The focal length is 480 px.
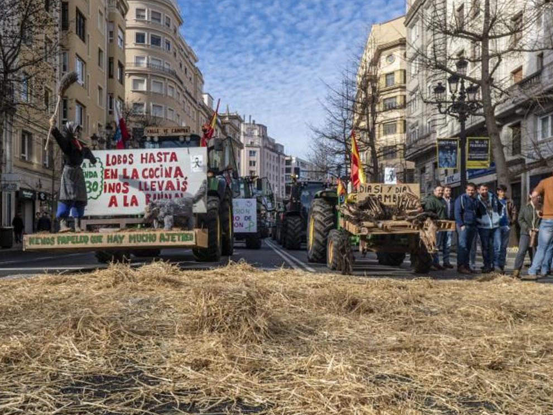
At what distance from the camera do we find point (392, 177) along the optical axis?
21064mm

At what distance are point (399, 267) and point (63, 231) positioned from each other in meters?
6.30

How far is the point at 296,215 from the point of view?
16.8 m

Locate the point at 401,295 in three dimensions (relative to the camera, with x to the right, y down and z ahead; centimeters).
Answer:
(131, 91, 500)

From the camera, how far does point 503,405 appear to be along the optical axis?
223 cm

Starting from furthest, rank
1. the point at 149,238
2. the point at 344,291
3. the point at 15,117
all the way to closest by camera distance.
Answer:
the point at 15,117, the point at 149,238, the point at 344,291

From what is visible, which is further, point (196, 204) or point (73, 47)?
point (73, 47)

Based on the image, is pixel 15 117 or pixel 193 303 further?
pixel 15 117

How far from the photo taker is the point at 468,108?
52.2ft

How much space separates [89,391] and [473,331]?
2.67m

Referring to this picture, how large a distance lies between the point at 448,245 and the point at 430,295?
5.61 metres

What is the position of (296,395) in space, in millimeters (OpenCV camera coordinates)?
(97, 893, 2311)

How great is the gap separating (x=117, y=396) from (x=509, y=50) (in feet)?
53.5

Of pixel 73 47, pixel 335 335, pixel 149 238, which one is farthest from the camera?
pixel 73 47

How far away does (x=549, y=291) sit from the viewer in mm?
5908

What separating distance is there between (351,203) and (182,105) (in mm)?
67391

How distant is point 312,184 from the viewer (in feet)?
61.4

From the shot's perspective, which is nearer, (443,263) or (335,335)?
(335,335)

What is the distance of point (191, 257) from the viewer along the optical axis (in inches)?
466

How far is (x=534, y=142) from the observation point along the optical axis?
1993 cm

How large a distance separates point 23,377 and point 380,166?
128ft

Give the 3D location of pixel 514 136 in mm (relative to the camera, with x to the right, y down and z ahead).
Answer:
(12546, -3739, 24896)

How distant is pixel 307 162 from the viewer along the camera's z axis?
2533 inches
